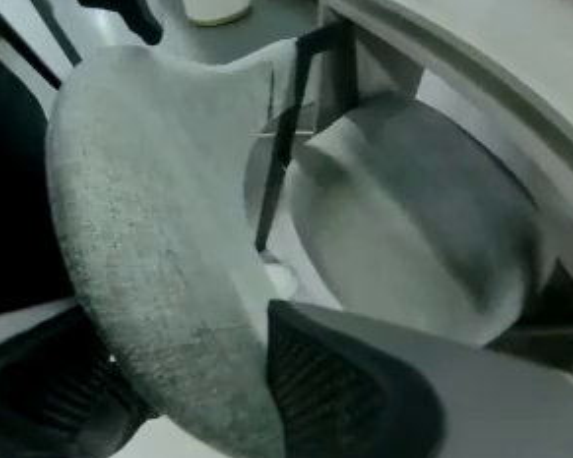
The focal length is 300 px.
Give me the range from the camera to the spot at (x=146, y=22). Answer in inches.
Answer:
In camera coordinates, the spot at (x=146, y=22) has a depth of 5.7 in.
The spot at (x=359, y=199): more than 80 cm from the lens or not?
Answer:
No
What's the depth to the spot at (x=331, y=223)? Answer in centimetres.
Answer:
From where the picture was taken, the spot at (x=331, y=223) is about 48.2 cm away.
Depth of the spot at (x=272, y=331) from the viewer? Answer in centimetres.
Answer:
In this image, the depth of the spot at (x=272, y=331) is roughly 9.9 cm.
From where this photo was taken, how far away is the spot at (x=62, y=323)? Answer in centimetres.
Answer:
The spot at (x=62, y=323) has a depth from the camera of 6.1 cm.
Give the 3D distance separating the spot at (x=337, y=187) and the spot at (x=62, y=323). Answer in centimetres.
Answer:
Taking depth into account, the spot at (x=337, y=187) and the spot at (x=62, y=323) are 45.0 cm apart.
